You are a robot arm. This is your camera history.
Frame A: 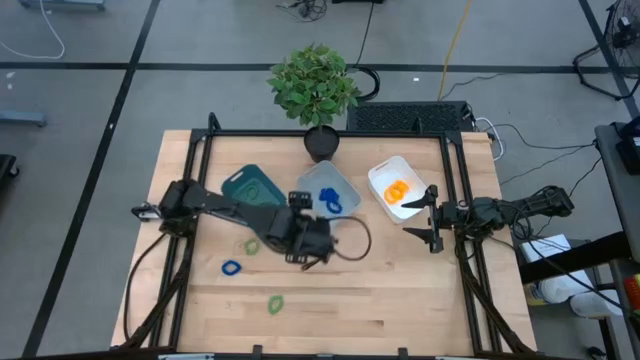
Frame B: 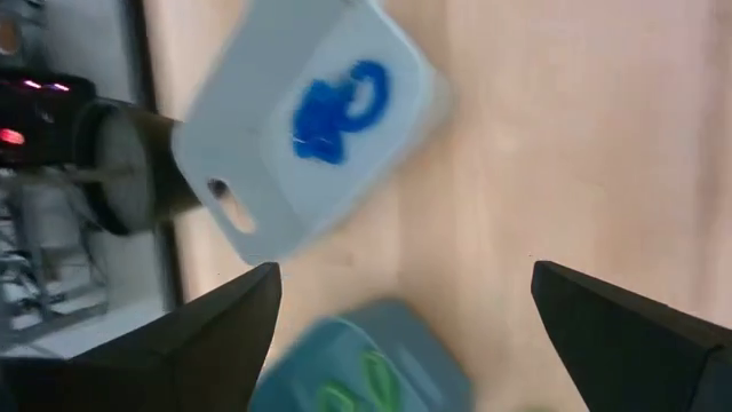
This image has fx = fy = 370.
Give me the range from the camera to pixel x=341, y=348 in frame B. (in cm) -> Roughly 35.4 cm.
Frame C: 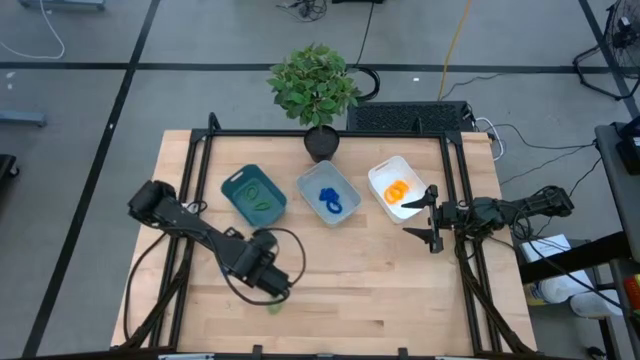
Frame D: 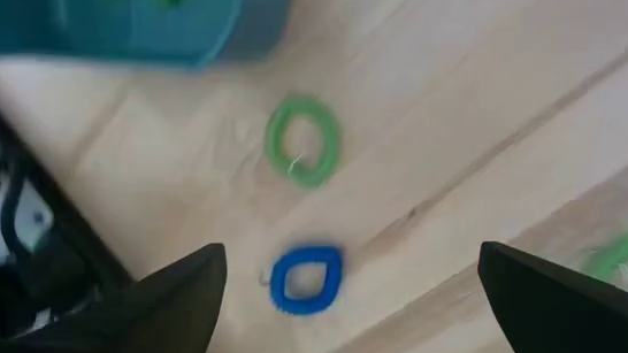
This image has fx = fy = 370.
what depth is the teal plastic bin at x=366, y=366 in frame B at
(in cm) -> 34.0 cm from the camera.
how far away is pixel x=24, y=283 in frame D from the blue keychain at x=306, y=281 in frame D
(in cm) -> I'd say 18.7 cm.
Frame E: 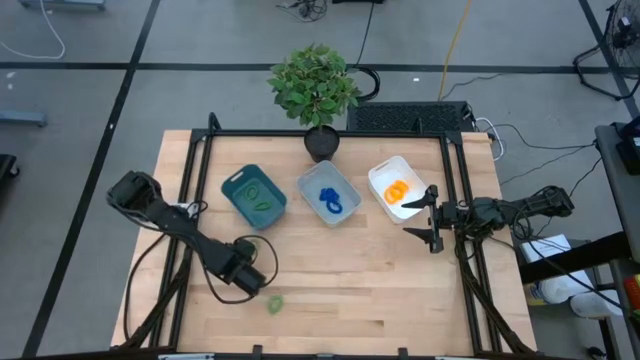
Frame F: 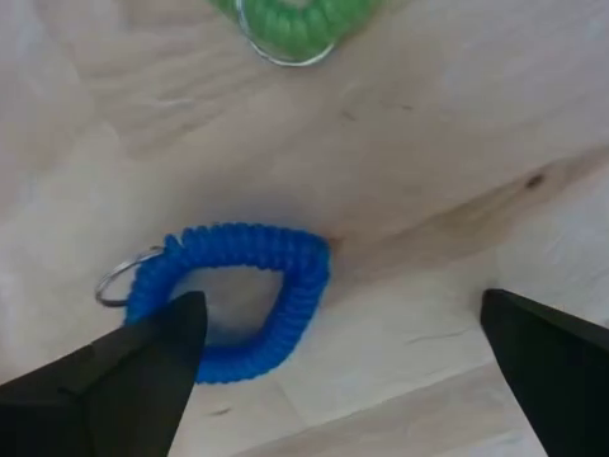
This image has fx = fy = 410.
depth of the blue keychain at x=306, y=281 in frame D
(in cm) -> I'd estimate 26.7 cm.
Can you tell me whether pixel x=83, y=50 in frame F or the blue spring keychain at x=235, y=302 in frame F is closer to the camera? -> Pixel x=83, y=50 in frame F is closer.
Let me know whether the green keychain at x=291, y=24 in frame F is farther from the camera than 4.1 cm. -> Yep
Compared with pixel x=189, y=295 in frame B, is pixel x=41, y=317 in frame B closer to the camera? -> Nope
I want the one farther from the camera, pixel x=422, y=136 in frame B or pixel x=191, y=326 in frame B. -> Farther: pixel x=422, y=136 in frame B
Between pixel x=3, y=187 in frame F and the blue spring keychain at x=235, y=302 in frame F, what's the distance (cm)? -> My estimate is 7.3 cm.
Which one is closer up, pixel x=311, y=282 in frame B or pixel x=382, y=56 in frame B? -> It's pixel x=382, y=56 in frame B.
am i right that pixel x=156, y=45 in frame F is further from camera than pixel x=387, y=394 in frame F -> Nope
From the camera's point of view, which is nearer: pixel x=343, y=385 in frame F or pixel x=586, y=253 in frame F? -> Pixel x=586, y=253 in frame F is in front.
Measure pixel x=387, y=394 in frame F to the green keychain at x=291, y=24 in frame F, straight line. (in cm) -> It comes to 10.5 cm.
